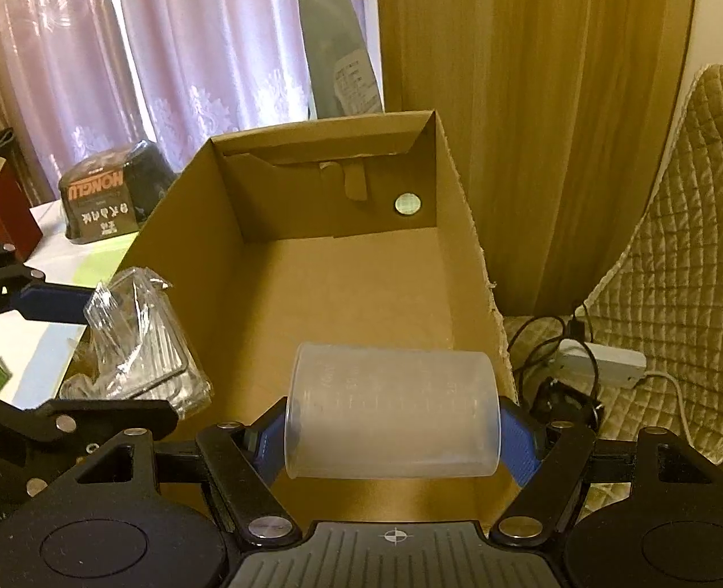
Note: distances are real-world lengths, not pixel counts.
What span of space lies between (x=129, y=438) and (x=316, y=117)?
13.94 inches

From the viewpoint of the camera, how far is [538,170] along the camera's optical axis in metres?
0.633

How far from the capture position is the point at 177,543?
0.048 m

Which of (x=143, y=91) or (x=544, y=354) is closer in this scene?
(x=544, y=354)

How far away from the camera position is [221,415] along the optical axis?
0.297 meters

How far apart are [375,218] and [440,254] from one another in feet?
0.243

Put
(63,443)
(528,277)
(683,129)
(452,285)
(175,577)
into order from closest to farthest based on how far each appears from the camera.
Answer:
1. (175,577)
2. (63,443)
3. (452,285)
4. (683,129)
5. (528,277)

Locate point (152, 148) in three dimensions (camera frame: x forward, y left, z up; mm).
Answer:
(488, 275, 189)

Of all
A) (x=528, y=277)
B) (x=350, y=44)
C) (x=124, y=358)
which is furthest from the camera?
(x=528, y=277)

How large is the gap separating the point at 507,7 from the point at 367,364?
1.786 ft

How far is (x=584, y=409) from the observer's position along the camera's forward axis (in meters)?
0.556

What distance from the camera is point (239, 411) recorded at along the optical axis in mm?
300

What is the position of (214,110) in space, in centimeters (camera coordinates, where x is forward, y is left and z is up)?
(132.8, 51.9, 63.4)

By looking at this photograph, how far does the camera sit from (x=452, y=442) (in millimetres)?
122

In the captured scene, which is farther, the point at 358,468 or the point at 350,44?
the point at 350,44

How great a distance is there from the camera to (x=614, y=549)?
0.043 meters

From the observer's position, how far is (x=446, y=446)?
122mm

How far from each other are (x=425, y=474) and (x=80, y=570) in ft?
0.336

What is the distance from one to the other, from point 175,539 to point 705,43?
2.535ft

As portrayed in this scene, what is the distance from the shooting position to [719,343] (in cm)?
40.4

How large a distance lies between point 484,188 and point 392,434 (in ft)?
1.991

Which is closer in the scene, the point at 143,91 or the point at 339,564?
the point at 339,564

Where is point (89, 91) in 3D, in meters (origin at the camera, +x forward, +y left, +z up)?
(1.188, 0.998, 0.728)
